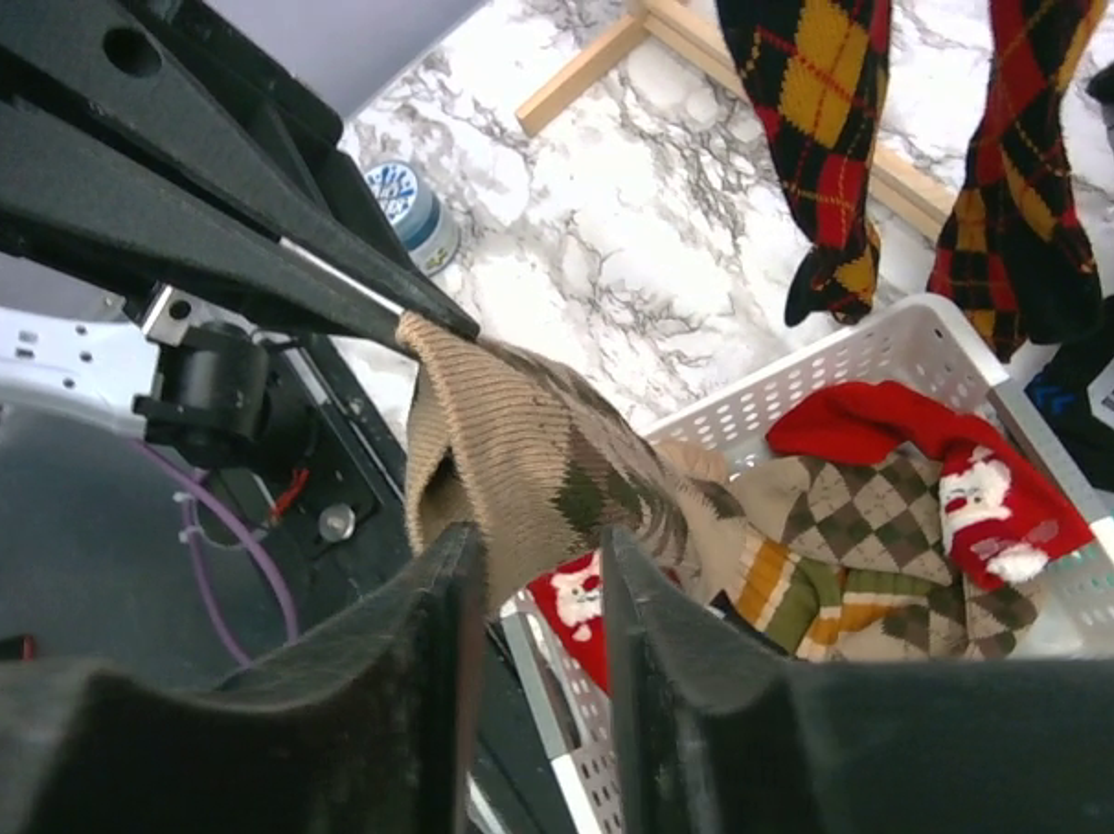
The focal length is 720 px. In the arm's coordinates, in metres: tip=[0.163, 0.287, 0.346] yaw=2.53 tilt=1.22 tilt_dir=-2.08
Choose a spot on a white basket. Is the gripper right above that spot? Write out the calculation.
White basket: at (920, 344)
Going straight down, the gripper lands at: (546, 544)
Offset right in the image ≈ 0.139 m
Offset up in the image ≈ 0.162 m
Image right, in the arm's axes = (cos(yaw), sin(yaw)) = (cos(2.53), sin(2.53)) = (-0.819, 0.574)
Image up, in the arm's axes = (-sin(yaw), cos(yaw)) = (-0.574, -0.819)
Move = offset right · image right + offset up · image up = 0.139 · (-0.819, 0.574) + 0.162 · (-0.574, -0.819) = (-0.207, -0.053) m
Goal = tip + move = (0.163, 0.287) + (-0.207, -0.053) = (-0.044, 0.234) m
Distance to move = √((-0.207)² + (-0.053)²) = 0.214 m
Lined up (within 0.02 m)? 0.214 ≥ 0.02, so no
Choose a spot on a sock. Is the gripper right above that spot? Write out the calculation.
Sock: at (809, 56)
Going straight down, the gripper lands at: (546, 544)
Offset right in the image ≈ 0.072 m
Offset up in the image ≈ 0.142 m
Image right, in the arm's axes = (cos(yaw), sin(yaw)) = (cos(2.53), sin(2.53)) = (-0.819, 0.574)
Image up, in the arm's axes = (-sin(yaw), cos(yaw)) = (-0.574, -0.819)
Move = offset right · image right + offset up · image up = 0.072 · (-0.819, 0.574) + 0.142 · (-0.574, -0.819) = (-0.140, -0.075) m
Goal = tip + move = (0.163, 0.287) + (-0.140, -0.075) = (0.023, 0.212) m
Distance to move = √((-0.140)² + (-0.075)²) = 0.159 m
Lined up (within 0.02 m)? 0.159 ≥ 0.02, so no
